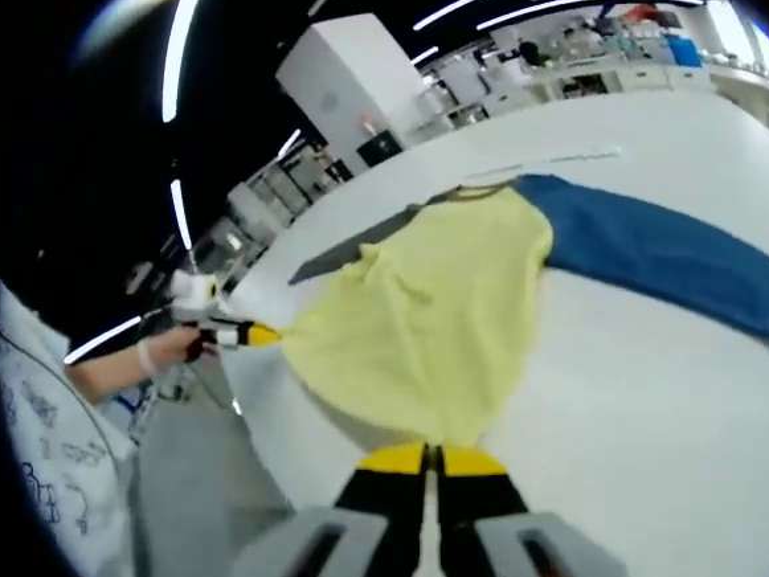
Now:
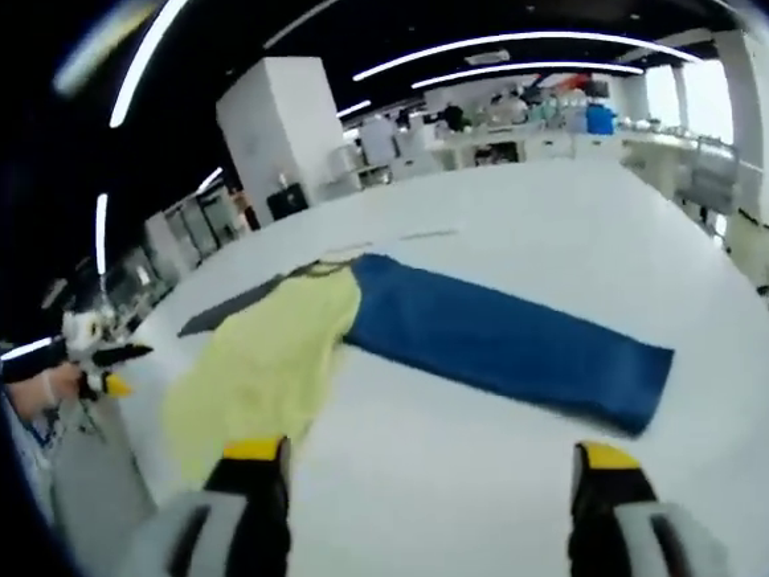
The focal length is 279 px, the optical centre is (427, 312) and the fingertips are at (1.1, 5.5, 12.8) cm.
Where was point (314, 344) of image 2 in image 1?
[505, 267]
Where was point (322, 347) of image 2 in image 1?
[523, 269]
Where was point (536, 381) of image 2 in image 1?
[755, 315]
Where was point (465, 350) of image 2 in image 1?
[691, 277]
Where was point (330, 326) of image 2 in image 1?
[526, 246]
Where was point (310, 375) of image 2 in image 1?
[510, 300]
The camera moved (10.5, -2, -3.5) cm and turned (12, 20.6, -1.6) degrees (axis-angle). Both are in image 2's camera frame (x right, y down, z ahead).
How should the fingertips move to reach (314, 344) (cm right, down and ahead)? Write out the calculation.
In image 1: (505, 267)
Lens distortion: too large to triangulate
Depth ≈ 28.7 cm
Right of the camera ≈ -12.4 cm
Down from the camera ≈ 3.6 cm
Offset = (right, down, depth) − fingertips = (-12.4, 3.6, 28.7) − (1.1, 5.5, 12.8) = (-13.5, -1.9, 15.9) cm
Would the fingertips close on that exact spot? no
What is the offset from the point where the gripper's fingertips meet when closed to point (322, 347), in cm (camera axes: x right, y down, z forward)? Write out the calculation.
In image 1: (523, 269)
Lens distortion: too large to triangulate
Depth ≈ 27.5 cm
Right of the camera ≈ -11.0 cm
Down from the camera ≈ 3.7 cm
Offset = (right, down, depth) − fingertips = (-11.0, 3.7, 27.5) − (1.1, 5.5, 12.8) = (-12.1, -1.8, 14.7) cm
Would the fingertips close on that exact spot? no
